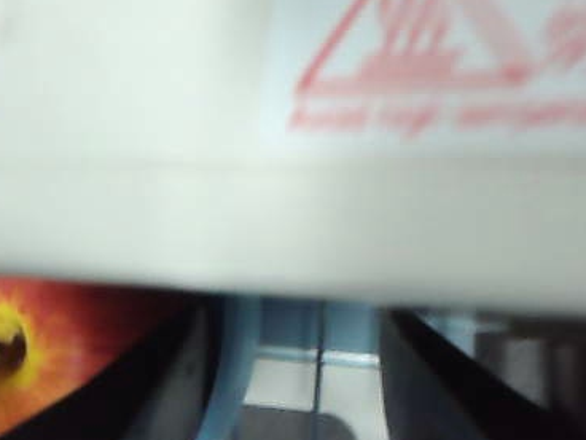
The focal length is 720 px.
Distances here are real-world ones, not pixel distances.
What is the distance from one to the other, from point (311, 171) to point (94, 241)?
0.024 meters

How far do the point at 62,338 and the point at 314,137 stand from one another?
0.323 feet

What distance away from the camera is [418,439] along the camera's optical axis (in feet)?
0.356

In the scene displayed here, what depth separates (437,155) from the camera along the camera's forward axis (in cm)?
6.1

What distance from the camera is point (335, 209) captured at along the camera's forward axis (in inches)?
2.52

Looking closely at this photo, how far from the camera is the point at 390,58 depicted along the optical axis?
0.063 metres

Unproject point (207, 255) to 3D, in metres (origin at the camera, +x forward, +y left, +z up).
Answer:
(0.068, 0.008, -0.003)

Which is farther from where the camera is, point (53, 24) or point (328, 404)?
point (328, 404)

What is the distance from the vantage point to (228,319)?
0.133 m

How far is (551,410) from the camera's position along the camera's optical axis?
24.5 cm

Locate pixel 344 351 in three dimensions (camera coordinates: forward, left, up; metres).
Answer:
(0.263, -0.019, -0.048)

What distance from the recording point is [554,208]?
0.058 m

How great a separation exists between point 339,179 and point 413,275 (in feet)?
0.035

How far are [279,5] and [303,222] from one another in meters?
0.021

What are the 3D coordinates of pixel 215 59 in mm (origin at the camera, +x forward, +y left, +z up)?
(68, 7, 15)

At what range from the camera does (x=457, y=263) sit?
0.061 m

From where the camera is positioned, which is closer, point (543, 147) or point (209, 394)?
point (543, 147)

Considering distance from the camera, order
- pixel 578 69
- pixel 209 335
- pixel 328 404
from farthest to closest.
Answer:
pixel 328 404
pixel 209 335
pixel 578 69

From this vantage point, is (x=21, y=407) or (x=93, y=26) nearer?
(x=93, y=26)

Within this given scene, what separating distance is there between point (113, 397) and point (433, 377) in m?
0.043

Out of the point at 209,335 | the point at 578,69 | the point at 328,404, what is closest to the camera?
the point at 578,69

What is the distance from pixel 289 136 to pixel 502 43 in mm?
20

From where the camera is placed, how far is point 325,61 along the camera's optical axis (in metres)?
0.065
